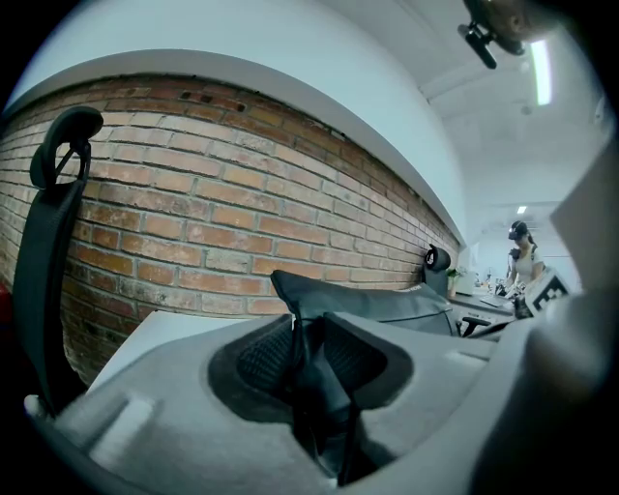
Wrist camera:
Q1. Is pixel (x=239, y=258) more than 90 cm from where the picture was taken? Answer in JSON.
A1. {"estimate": false}

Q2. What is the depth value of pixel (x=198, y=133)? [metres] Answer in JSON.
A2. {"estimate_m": 0.284}

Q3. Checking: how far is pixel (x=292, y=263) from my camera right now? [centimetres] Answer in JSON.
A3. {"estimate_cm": 43.4}

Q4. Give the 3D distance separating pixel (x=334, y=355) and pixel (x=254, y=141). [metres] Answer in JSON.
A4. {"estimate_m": 0.502}

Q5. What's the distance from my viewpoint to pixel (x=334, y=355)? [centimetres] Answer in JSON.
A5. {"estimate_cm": 8.4}

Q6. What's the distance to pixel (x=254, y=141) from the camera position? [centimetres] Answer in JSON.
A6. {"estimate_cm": 36.1}

